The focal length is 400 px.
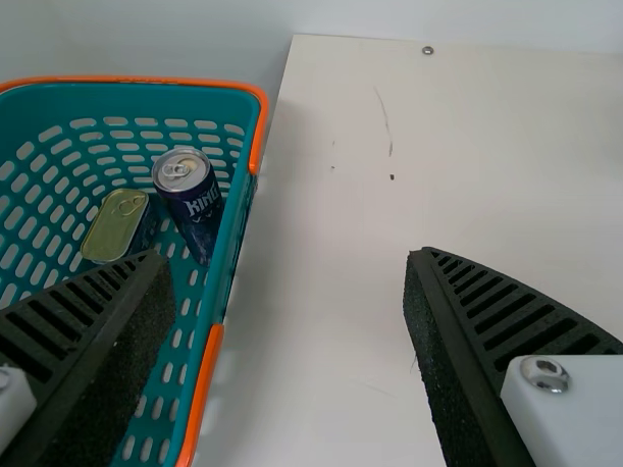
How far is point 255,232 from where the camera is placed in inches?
13.90

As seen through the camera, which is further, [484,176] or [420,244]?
[484,176]

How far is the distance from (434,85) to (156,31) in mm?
371

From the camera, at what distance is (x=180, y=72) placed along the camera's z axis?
576mm

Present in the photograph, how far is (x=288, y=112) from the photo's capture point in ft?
1.416

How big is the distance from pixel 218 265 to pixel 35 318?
7.06 inches

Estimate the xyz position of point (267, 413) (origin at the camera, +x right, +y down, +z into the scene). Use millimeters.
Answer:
(-30, 125, 278)

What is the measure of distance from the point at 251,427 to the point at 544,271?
0.263m

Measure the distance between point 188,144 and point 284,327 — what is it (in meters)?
0.260

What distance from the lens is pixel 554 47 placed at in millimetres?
478

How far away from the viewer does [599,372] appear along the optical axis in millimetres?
65

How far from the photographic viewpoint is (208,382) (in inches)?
9.08

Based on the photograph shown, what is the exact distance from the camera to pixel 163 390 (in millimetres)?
422

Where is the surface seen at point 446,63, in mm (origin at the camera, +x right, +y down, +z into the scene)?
(162, -205, 470)

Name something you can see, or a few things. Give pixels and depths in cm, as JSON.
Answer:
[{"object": "basket", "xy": [240, 220], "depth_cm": 31.5}]

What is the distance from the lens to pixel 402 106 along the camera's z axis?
43.3 centimetres

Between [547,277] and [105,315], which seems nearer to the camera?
[105,315]

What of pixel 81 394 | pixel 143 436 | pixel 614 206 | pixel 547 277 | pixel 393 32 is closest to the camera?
pixel 81 394
